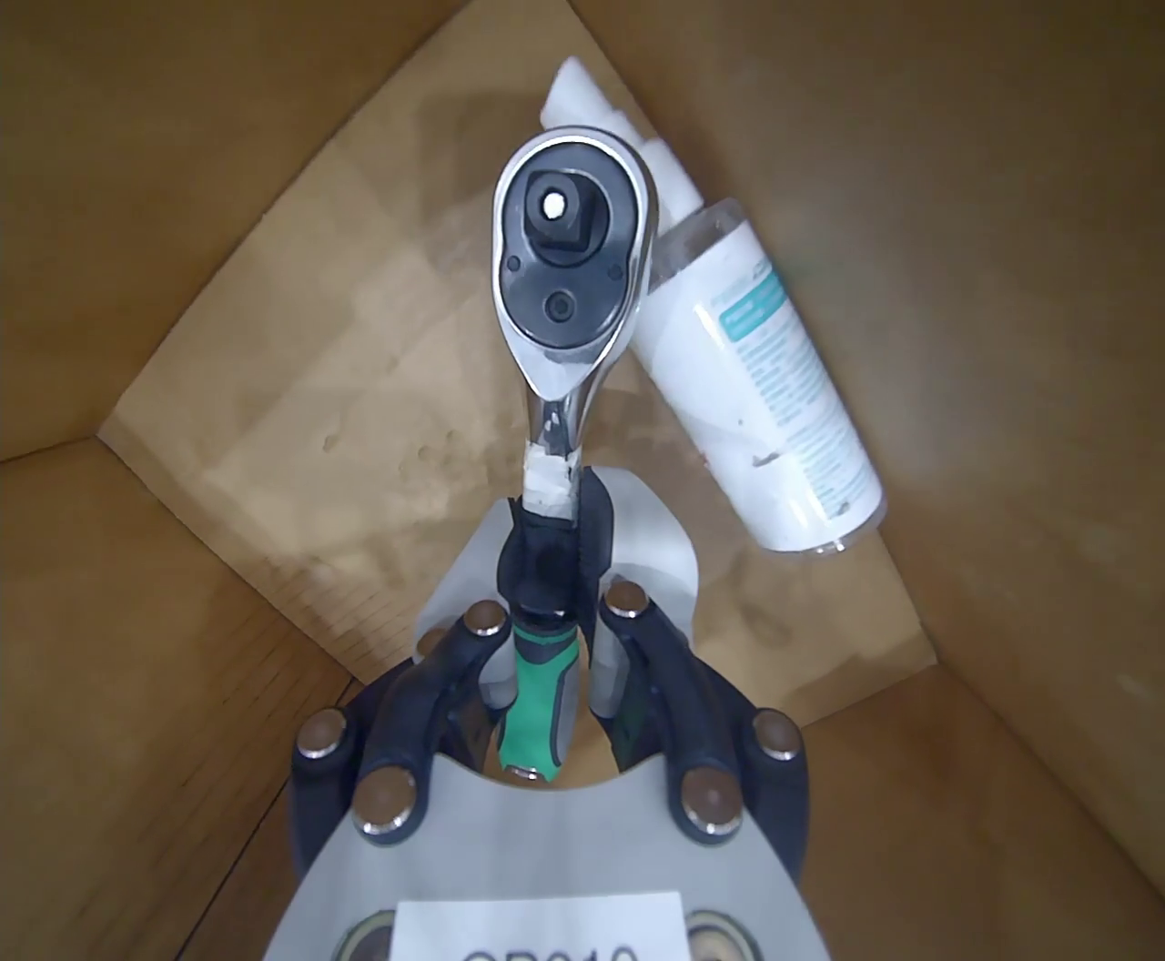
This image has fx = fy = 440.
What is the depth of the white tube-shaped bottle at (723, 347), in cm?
11.6
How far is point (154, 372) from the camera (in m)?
0.15
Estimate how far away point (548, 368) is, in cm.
9.4
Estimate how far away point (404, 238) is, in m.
0.13
